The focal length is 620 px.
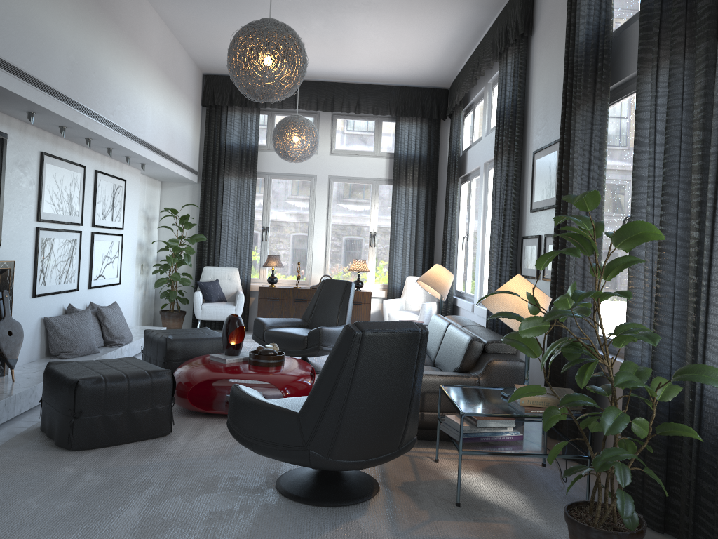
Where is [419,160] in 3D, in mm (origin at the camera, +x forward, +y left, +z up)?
(8145, -795, 1103)

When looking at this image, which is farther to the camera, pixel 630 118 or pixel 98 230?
pixel 98 230

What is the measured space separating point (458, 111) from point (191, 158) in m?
3.33

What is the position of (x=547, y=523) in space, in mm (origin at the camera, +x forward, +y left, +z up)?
(2583, -786, -1160)

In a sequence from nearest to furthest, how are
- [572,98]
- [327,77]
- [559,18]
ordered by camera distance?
[572,98] → [559,18] → [327,77]

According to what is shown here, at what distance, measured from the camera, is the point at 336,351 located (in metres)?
2.41

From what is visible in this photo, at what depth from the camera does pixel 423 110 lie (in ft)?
26.7

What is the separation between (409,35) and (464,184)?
2146 millimetres

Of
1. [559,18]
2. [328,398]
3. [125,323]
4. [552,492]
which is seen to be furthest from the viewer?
[125,323]

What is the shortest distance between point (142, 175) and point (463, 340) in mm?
5001

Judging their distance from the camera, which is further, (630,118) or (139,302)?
(139,302)

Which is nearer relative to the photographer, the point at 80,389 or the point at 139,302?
the point at 80,389

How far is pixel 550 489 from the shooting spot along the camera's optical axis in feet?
9.77

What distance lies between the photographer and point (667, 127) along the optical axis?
2.61 metres

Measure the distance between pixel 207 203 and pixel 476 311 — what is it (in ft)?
12.3

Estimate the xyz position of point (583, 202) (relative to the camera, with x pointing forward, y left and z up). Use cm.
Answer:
(217, -78, 15)

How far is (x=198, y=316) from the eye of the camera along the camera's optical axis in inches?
287

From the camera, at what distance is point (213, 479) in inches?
113

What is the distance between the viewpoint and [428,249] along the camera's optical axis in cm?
817

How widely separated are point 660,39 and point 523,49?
239 cm

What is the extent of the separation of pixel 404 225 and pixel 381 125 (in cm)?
137

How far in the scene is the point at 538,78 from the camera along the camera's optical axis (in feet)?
15.7

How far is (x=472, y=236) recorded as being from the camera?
7.10m
